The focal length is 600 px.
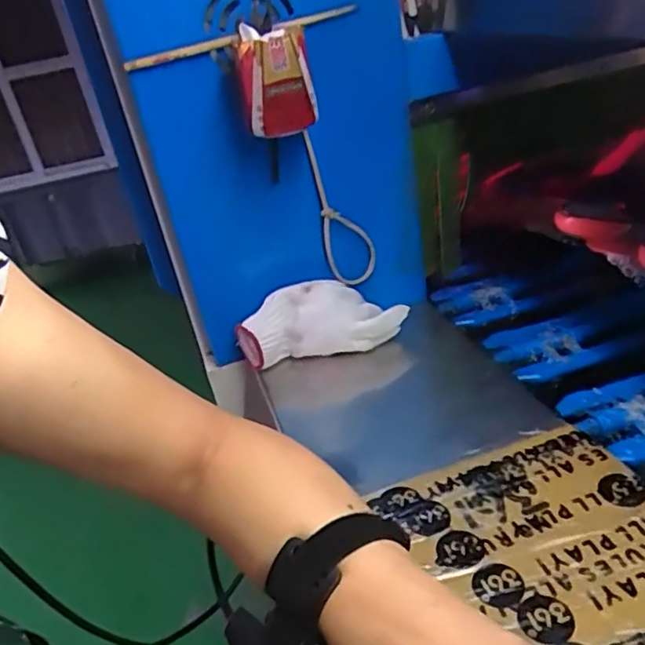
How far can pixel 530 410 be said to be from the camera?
1.828 ft

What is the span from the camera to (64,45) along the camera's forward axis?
98.21 inches

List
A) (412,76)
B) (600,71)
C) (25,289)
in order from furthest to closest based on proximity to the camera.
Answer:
(600,71)
(412,76)
(25,289)

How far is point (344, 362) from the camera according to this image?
0.68 metres

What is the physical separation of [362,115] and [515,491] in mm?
471

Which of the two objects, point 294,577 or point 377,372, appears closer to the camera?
point 294,577

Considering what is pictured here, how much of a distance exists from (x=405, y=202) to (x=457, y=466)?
375mm

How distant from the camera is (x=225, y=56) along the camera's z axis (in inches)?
23.29

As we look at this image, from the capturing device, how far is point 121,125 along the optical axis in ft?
2.21

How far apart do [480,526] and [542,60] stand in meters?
0.52

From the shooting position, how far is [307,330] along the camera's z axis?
680 millimetres

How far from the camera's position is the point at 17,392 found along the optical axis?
0.842 ft

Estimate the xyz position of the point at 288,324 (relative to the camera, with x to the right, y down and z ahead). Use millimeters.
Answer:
(-38, 2, 680)

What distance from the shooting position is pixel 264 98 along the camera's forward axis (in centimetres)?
54.4

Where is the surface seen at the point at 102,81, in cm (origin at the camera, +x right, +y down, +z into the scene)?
(-24.0, -26.3, 66.0)

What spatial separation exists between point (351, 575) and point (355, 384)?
387mm

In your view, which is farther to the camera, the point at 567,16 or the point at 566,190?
the point at 566,190

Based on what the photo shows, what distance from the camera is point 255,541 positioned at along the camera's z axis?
32.3cm

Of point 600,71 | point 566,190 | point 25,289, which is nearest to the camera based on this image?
point 25,289

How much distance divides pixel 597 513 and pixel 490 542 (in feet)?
0.27

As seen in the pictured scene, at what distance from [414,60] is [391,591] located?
0.54 m

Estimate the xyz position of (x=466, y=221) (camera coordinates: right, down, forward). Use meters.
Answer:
(0.210, -0.147, 0.883)

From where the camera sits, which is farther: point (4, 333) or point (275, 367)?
point (275, 367)
